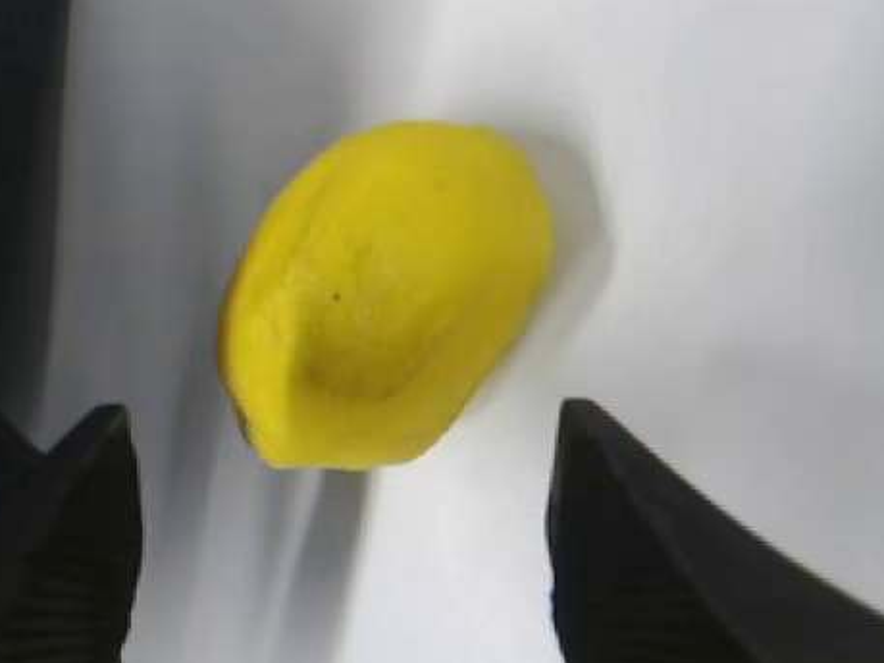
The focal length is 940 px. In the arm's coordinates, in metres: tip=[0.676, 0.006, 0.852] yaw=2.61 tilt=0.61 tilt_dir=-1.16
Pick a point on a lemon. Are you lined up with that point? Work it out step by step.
Lemon: pixel (386, 293)
Spot straight below the gripper: (437, 412)
Error right in the picture ≈ -0.004 m
Error up in the picture ≈ 0.020 m
Picture right, in the arm's axes = (cos(yaw), sin(yaw)) = (cos(2.61), sin(2.61)) = (-0.862, 0.507)
Picture up, in the arm's axes = (-sin(yaw), cos(yaw)) = (-0.507, -0.862)
Move = error right · picture right + error up · picture up = -0.004 · (-0.862, 0.507) + 0.020 · (-0.507, -0.862) = (-0.007, -0.019) m
New position = tip + move = (0.676, 0.006) + (-0.007, -0.019) = (0.669, -0.013) m
Length of the move = √((-0.007)² + (-0.019)²) = 0.02025 m
Lined up (within 0.02 m)? 0.02025 ≥ 0.02, so no
